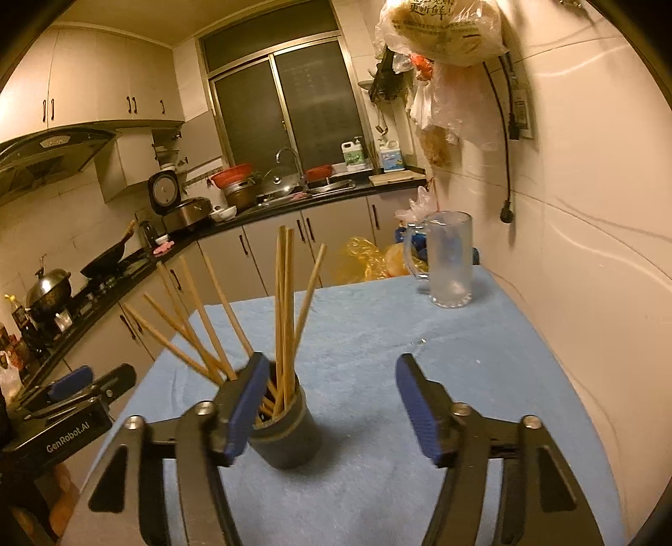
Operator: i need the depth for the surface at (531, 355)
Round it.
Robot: 27 cm.
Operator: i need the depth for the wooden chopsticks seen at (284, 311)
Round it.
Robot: 18 cm.
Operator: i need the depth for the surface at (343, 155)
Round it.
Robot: 179 cm.
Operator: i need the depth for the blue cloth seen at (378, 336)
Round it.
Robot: 39 cm.
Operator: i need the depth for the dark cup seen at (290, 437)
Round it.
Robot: 20 cm.
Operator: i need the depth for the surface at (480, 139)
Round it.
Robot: 44 cm.
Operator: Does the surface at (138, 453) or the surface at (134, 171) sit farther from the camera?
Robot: The surface at (134, 171).
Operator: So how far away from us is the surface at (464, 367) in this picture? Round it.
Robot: 30 cm.
